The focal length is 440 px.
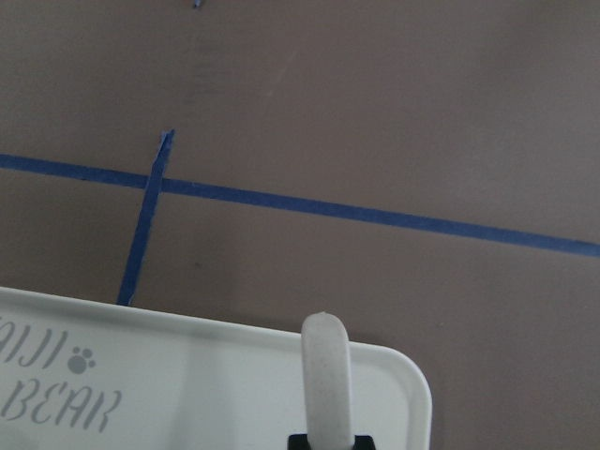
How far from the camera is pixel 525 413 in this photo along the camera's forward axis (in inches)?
10.84

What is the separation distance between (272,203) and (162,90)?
11.8 cm

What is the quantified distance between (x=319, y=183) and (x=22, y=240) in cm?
20.0

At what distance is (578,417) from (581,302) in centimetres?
7.5

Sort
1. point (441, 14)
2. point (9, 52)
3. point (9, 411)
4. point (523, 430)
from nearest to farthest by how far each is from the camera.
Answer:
1. point (9, 411)
2. point (523, 430)
3. point (9, 52)
4. point (441, 14)

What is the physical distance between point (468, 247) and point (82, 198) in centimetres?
26.4

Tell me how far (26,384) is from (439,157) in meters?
0.31

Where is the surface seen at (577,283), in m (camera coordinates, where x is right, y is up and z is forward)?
(0.191, -0.039, 0.300)

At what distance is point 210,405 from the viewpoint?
26.2 cm

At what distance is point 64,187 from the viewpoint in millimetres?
294

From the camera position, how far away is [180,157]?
30.5cm

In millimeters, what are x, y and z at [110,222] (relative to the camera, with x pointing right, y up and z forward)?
(-127, 3, 290)

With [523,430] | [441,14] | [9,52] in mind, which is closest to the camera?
[523,430]

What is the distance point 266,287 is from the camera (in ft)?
0.94

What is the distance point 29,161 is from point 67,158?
25 mm

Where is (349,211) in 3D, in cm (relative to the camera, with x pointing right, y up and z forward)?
(3.4, 1.1, 30.3)

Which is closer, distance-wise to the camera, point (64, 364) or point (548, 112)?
point (64, 364)

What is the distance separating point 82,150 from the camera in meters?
0.30

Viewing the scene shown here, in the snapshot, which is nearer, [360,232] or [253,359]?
[253,359]

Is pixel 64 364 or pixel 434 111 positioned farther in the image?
pixel 434 111

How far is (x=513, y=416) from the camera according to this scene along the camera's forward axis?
0.27 metres

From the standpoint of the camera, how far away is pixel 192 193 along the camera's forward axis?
0.30 m

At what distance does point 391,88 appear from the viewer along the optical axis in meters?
0.33
